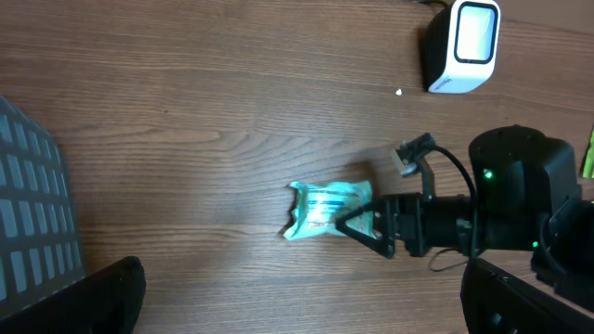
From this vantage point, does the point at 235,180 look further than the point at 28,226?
Yes

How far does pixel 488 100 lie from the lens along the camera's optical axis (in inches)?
20.74

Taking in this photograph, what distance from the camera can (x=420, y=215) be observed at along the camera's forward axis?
0.319 m

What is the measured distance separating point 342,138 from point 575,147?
469 mm

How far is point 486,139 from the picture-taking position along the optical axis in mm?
280

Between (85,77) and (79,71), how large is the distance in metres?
0.010

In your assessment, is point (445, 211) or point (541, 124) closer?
point (445, 211)

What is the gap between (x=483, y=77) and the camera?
0.458m

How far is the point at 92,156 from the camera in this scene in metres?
0.368

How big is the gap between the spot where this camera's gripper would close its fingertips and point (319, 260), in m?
0.336

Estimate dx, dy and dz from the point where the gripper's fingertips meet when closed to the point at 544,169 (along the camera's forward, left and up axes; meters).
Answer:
(0.136, -0.191, 0.033)

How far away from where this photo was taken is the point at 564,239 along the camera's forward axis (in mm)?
249

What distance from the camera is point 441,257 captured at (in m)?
0.461

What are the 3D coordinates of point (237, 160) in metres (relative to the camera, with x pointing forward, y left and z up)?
(0.409, 0.084, 0.011)

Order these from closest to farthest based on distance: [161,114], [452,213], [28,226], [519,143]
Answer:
1. [28,226]
2. [519,143]
3. [452,213]
4. [161,114]

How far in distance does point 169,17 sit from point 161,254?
1.051 feet

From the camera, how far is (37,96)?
0.364m

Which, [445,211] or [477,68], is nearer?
[445,211]

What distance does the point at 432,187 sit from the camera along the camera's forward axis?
35.0cm

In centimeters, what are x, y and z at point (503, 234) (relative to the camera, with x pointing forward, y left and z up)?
(28.2, -19.3, -6.3)

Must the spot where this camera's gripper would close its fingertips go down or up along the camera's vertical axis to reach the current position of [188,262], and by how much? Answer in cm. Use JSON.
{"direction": "down", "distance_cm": 8.5}

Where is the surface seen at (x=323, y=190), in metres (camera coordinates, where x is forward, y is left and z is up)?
(0.411, -0.033, -0.031)

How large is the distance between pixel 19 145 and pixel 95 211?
5.47 inches

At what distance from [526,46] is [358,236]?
522mm

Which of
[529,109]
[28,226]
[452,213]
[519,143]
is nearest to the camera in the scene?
[28,226]

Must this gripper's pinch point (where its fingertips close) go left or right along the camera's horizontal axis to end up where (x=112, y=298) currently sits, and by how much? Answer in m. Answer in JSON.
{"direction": "left", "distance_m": 0.048}

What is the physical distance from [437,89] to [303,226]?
311mm
